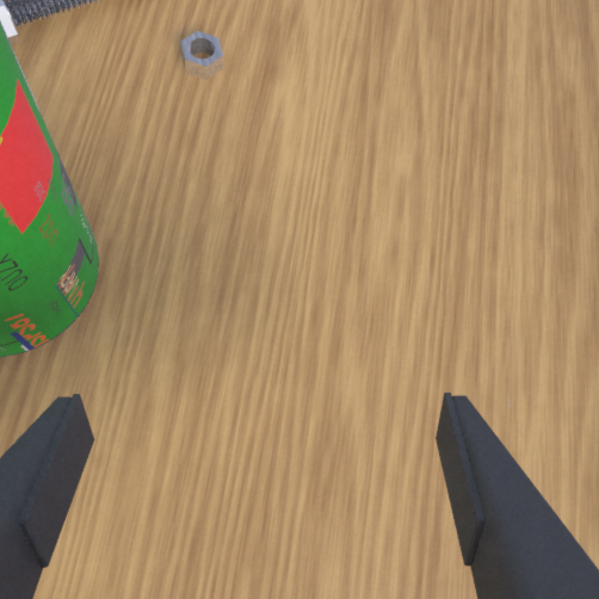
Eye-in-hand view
Q: Where along the depth axis is pixel (267, 283), counting from the camera?
A: 0.228 meters B: 0.458 meters C: 0.113 meters
A: A: 0.228 meters
Q: How far does the camera sit from the nut located at (205, 47)?
A: 0.125 meters B: 0.256 meters C: 0.061 meters
A: B: 0.256 meters
Q: How long would a straight line from pixel (580, 246) to the nut located at (205, 47) be?
A: 0.182 meters B: 0.673 meters C: 0.350 meters
A: A: 0.182 meters
Q: What distance is pixel (48, 510) from the camera at?
A: 0.227 meters B: 0.117 meters
A: B: 0.117 meters
Q: At what distance from the camera does pixel (580, 246) appear?
A: 0.145 meters B: 0.083 meters C: 0.253 meters
A: C: 0.253 meters
Q: Camera distance of pixel (234, 319)?
A: 0.132 meters B: 0.221 meters C: 0.624 meters D: 0.372 meters
A: B: 0.221 meters
